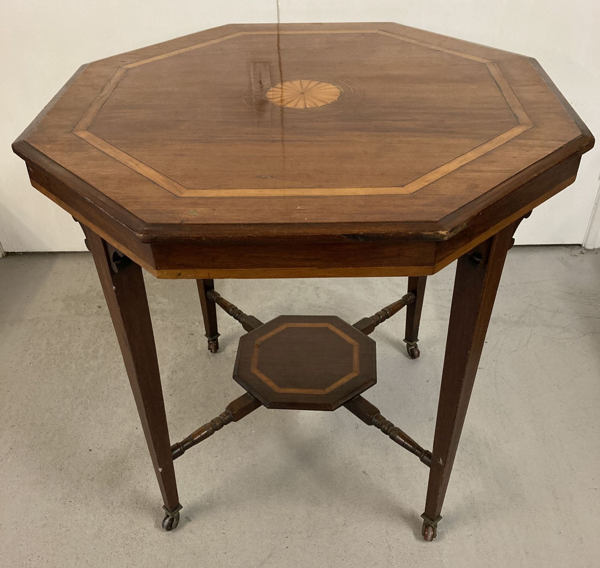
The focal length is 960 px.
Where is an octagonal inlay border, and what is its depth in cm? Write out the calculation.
Location: (305, 191)
Opposite edges: (74, 134), (531, 123)
Span in pixels = sqrt((531 - 74)^2 + (134 - 123)^2) = 457 px
Actual span: about 62.5 cm
Distance from the camera = focal length * actual span / span in pixels = 960 * 62.5 / 457 = 131.3 cm
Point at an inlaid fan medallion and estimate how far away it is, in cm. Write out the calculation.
Location: (303, 93)
Opposite edges: (266, 95), (341, 93)
Span in pixels = sqrt((341 - 266)^2 + (95 - 93)^2) = 75 px
Actual span: about 11.6 cm
Distance from the camera = focal length * actual span / span in pixels = 960 * 11.6 / 75 = 148.5 cm
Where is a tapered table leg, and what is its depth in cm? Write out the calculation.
Location: (463, 360)
Opposite edges: (424, 537), (506, 228)
Span in pixels = sqrt((506 - 424)^2 + (537 - 228)^2) = 320 px
Actual span: about 47.6 cm
Distance from the camera = focal length * actual span / span in pixels = 960 * 47.6 / 320 = 142.8 cm
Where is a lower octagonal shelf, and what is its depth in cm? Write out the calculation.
Location: (305, 362)
Opposite edges: (236, 363), (375, 361)
Span in pixels = sqrt((375 - 236)^2 + (363 - 361)^2) = 139 px
Actual span: about 26.0 cm
Distance from the camera = focal length * actual span / span in pixels = 960 * 26.0 / 139 = 179.6 cm
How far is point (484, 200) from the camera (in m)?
1.218
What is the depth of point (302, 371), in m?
1.766
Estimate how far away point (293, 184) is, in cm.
125.1
